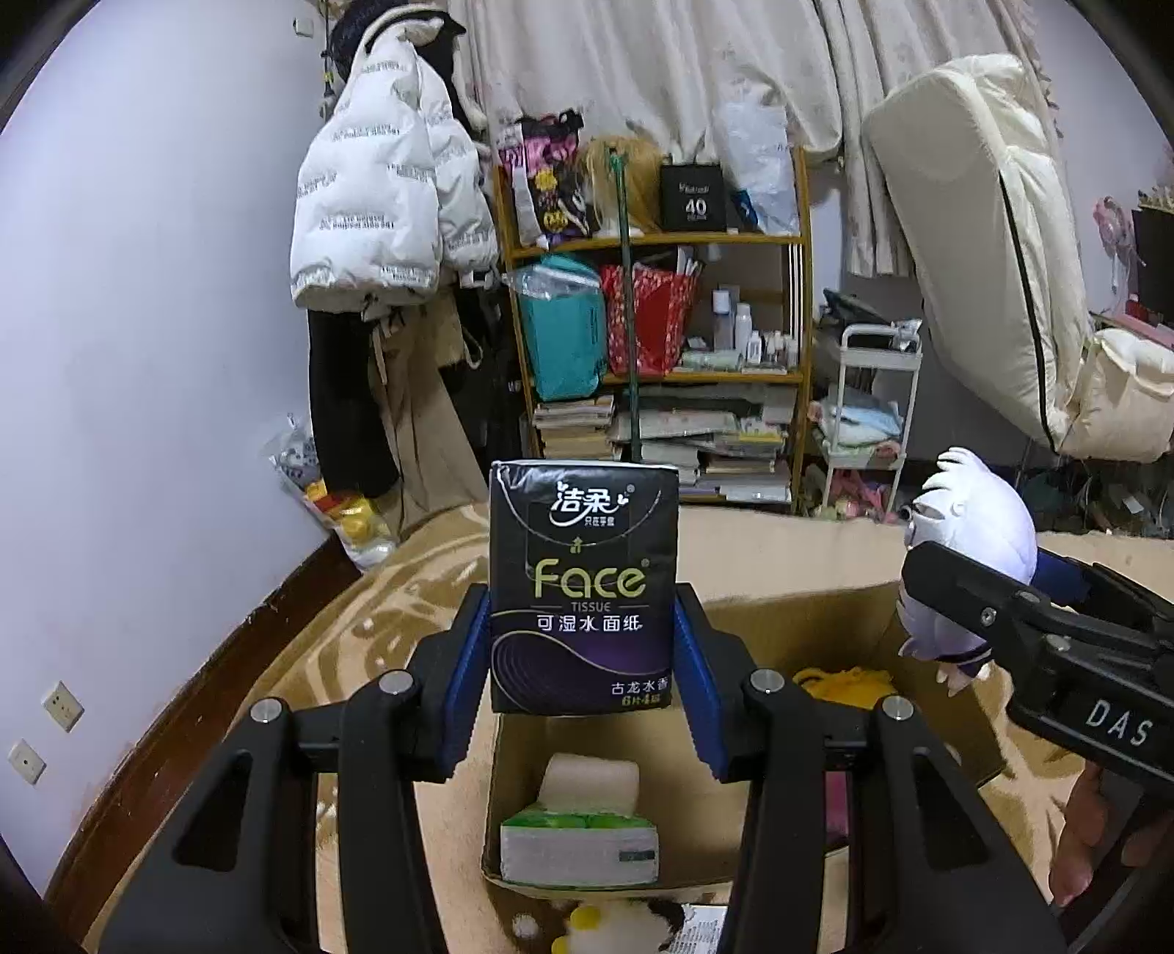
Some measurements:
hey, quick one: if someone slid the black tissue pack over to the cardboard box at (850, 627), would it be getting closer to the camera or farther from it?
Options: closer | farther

farther

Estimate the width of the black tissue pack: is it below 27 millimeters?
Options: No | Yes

No

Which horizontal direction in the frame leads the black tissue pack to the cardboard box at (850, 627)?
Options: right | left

right

